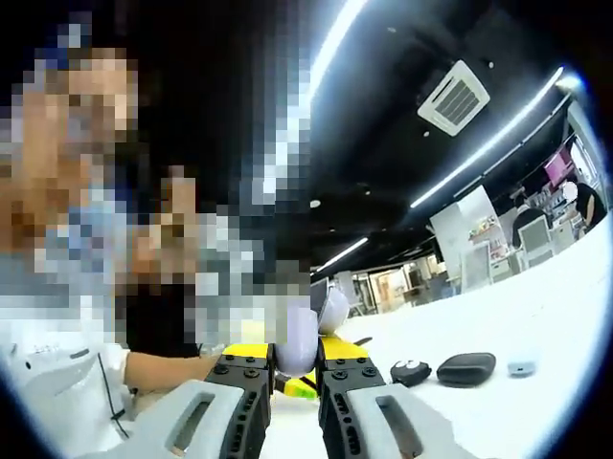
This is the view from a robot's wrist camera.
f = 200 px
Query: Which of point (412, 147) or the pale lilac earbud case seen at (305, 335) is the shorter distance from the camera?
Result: Closer: the pale lilac earbud case seen at (305, 335)
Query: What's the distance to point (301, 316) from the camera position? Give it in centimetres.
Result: Depth: 9.3 centimetres.
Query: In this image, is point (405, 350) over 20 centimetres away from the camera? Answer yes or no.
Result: Yes
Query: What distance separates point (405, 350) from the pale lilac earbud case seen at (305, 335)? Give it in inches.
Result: Roughly 17.3 inches.
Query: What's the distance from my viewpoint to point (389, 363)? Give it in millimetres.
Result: Around 336 millimetres.
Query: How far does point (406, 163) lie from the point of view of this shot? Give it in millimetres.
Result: Somewhere near 2620 millimetres.
